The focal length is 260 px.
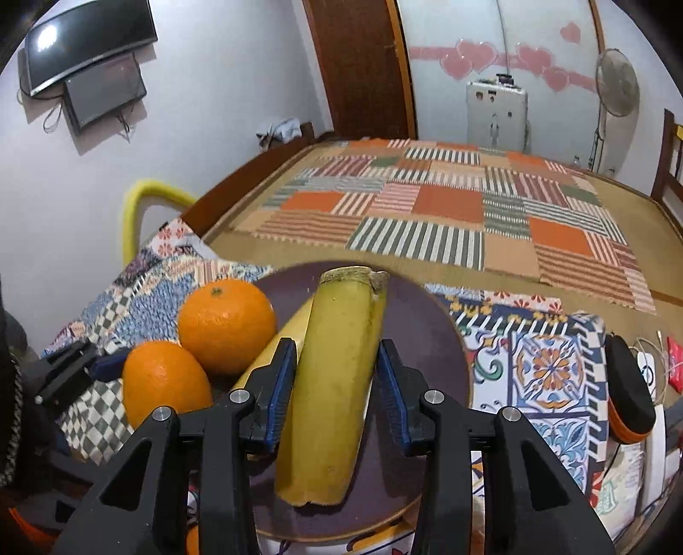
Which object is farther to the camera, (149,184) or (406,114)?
(406,114)

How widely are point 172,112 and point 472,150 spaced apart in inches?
58.79

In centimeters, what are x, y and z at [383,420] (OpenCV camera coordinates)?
(2.6, 7.3, 12.6)

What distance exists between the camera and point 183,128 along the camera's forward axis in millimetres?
1107

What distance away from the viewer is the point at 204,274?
292mm

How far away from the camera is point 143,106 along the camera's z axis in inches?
32.80

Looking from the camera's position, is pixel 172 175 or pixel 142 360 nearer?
pixel 142 360

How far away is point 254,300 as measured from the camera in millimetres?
154

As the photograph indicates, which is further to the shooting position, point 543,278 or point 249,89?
point 249,89

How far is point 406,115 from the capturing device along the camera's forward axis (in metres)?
1.597

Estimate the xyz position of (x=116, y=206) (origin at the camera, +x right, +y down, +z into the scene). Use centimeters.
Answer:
(-101.4, -36.0, 88.5)

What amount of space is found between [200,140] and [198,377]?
1600mm

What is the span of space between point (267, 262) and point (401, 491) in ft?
1.817

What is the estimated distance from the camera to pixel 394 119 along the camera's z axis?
2.120 metres

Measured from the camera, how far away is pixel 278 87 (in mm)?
1706

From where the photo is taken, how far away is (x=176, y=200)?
1.185 metres

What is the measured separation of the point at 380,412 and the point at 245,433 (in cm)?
8.7

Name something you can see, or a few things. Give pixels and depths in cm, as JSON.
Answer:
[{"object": "striped patchwork mat", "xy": [448, 214], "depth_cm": 58.6}, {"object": "plate", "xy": [427, 333], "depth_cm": 15.5}]
